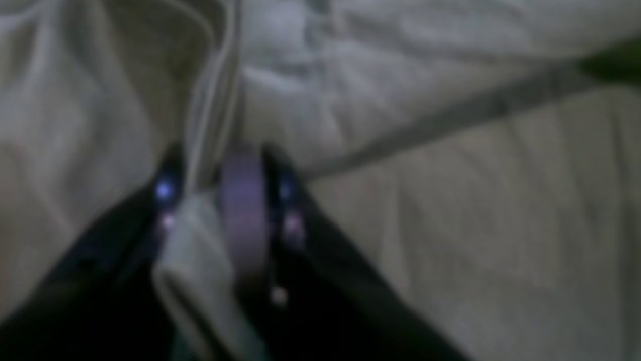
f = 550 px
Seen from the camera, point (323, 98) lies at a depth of 11.4 centimeters.
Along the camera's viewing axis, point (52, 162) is 11.1 centimeters out.
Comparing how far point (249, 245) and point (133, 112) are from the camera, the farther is point (133, 112).
